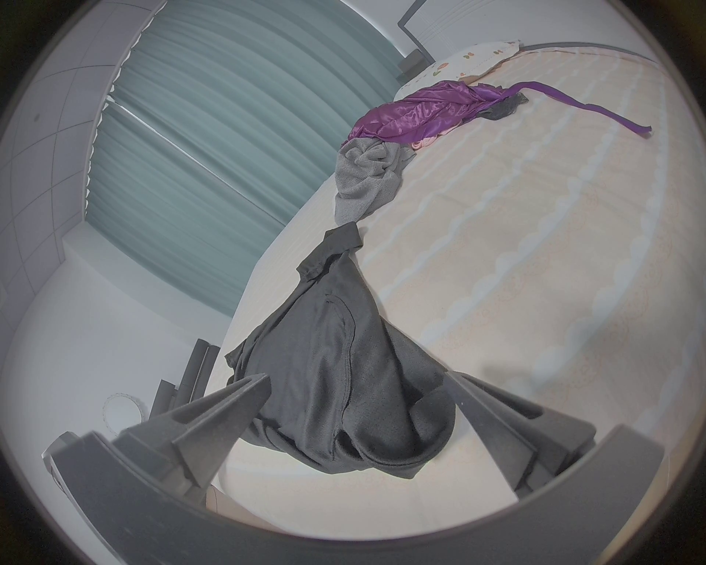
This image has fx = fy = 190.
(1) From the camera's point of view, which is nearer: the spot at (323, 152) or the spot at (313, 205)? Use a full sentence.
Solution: Between the spot at (323, 152) and the spot at (313, 205), the one closer to the camera is the spot at (313, 205).
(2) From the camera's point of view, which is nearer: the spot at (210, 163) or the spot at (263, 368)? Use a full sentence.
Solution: Between the spot at (210, 163) and the spot at (263, 368), the one closer to the camera is the spot at (263, 368).
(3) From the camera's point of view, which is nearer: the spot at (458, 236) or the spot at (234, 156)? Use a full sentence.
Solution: Between the spot at (458, 236) and the spot at (234, 156), the one closer to the camera is the spot at (458, 236).
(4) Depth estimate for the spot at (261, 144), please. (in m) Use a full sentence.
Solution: The estimated depth of the spot at (261, 144) from the camera is 1.188 m.
